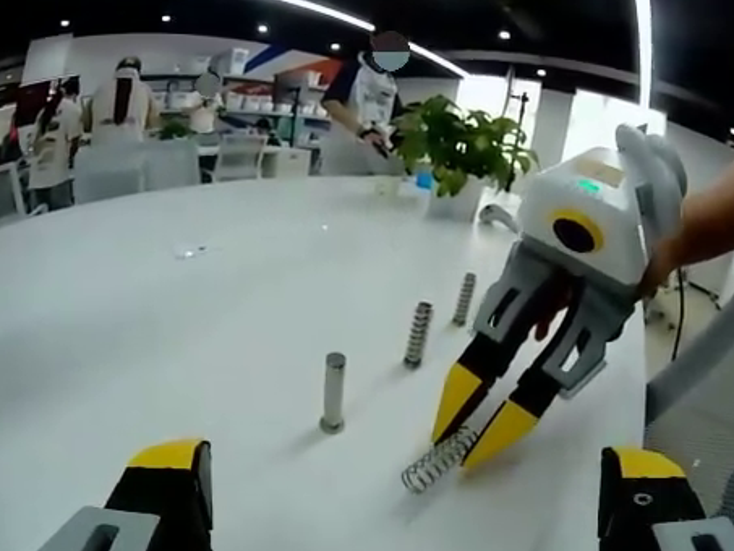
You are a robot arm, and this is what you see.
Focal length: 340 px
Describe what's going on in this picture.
A hand-held gripper with yellow-tipped jaws is holding a metal spring at a white table with upright metal pins on it, while several people are in the room behind.
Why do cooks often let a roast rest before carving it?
Resting helps the meat keep more of its juices when it is cut.
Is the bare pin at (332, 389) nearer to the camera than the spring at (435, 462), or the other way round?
spring
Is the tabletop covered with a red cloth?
No, the tabletop is bare and white.
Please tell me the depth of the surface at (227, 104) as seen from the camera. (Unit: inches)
173.5
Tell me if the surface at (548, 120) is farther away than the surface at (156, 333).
Yes.
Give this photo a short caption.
Gripper picking up a spring
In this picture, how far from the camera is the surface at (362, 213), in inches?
32.0
